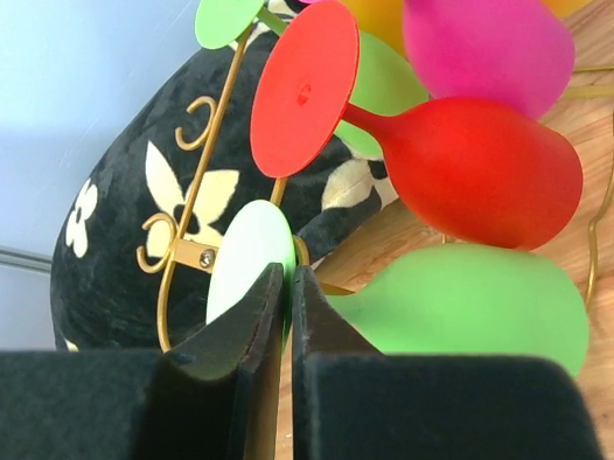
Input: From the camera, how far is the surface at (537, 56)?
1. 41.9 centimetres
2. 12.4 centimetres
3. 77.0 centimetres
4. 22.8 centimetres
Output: 4.
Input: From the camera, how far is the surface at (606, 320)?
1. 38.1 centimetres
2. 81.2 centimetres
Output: 1.
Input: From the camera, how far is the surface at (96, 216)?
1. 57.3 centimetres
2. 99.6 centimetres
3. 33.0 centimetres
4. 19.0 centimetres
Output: 1.
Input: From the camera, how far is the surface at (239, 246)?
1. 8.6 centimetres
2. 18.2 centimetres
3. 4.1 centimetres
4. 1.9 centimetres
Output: 2.
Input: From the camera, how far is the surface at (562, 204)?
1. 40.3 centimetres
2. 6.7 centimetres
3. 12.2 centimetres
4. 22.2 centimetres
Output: 4.
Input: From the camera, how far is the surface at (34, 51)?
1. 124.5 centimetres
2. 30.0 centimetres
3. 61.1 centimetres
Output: 3.
